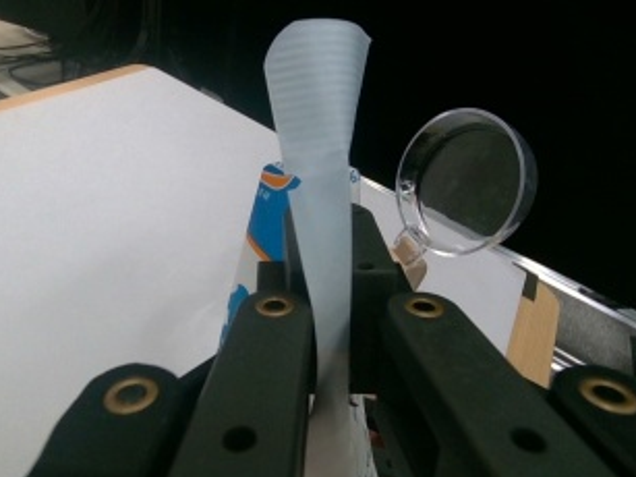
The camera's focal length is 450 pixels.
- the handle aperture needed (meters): 0.078
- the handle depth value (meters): 0.254
